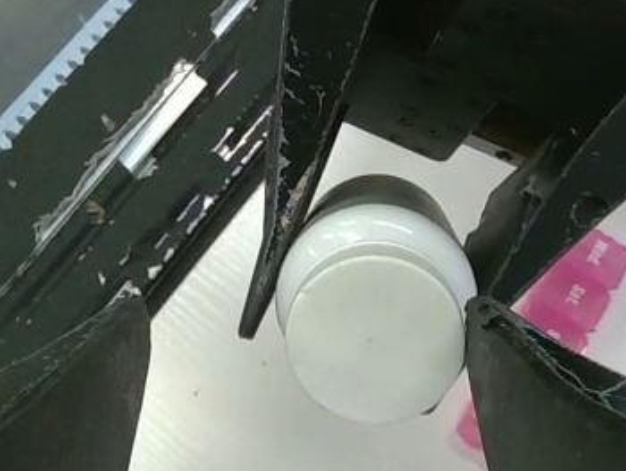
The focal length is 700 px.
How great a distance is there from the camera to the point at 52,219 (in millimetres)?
385

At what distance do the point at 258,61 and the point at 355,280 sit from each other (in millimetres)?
297

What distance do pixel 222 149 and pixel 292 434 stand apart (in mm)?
165

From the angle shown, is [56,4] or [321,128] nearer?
[321,128]

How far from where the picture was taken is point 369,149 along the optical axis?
1.363ft

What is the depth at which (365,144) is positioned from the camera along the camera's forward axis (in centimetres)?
41.6

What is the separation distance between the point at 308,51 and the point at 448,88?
0.158ft

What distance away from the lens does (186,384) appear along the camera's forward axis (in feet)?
1.248

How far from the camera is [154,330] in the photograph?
38.4 cm

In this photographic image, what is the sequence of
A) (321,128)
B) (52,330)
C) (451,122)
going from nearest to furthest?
(321,128)
(451,122)
(52,330)

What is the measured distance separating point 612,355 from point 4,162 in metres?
0.365

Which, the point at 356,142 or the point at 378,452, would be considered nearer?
the point at 378,452

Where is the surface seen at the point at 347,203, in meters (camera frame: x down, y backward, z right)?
(-0.008, -0.176, 0.009)

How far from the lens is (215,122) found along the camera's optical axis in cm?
40.8

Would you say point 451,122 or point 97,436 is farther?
point 451,122

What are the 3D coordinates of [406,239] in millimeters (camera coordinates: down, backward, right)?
(1, -161, 22)

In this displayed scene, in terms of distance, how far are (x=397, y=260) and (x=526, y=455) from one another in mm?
50

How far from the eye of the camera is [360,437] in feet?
1.258

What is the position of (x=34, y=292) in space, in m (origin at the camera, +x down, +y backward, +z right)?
(0.031, -0.379, -0.151)

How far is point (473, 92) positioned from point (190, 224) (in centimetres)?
24.0

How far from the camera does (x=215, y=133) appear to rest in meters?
0.407

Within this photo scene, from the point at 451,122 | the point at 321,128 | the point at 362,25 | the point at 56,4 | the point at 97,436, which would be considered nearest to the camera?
the point at 97,436

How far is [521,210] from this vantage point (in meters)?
0.183
